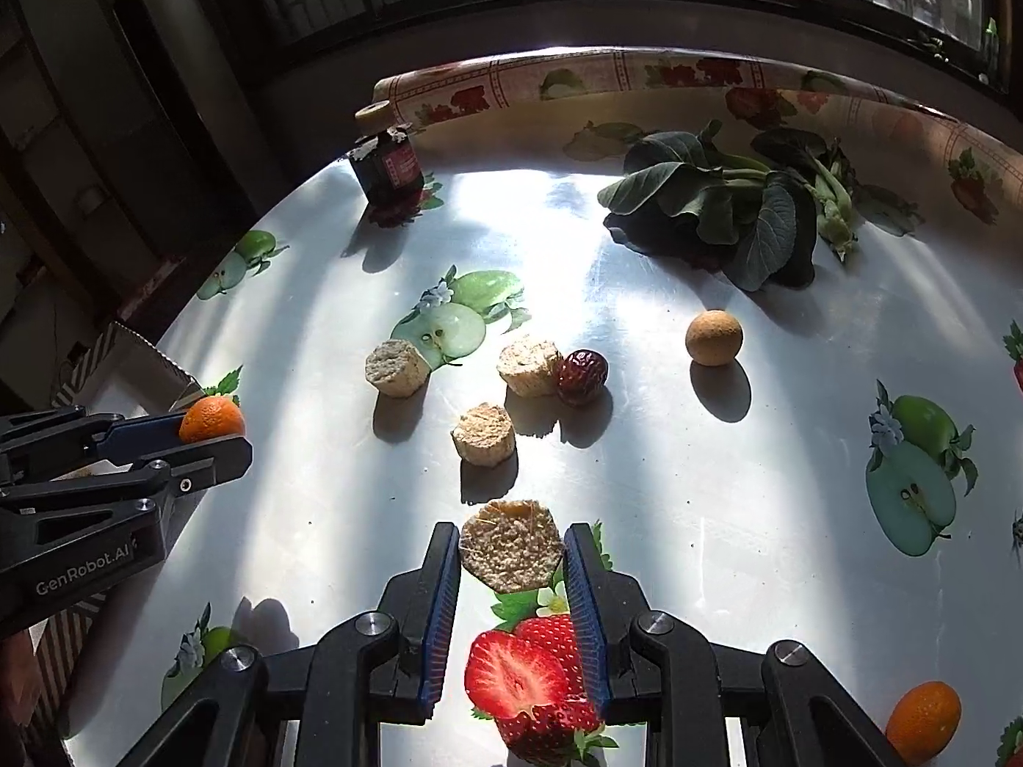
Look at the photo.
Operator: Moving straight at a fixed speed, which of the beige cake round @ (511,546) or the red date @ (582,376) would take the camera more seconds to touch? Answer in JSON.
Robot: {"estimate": "the red date"}
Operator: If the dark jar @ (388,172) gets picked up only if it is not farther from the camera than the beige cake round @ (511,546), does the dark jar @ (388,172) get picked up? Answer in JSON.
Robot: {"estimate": "no"}
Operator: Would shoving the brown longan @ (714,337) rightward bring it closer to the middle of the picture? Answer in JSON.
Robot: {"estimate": "no"}
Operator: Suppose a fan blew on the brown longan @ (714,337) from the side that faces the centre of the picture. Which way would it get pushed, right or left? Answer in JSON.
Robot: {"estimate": "right"}
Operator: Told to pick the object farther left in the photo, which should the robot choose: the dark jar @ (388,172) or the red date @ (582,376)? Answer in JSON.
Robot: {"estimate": "the dark jar"}
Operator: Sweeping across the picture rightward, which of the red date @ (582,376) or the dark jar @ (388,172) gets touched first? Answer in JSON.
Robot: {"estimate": "the dark jar"}
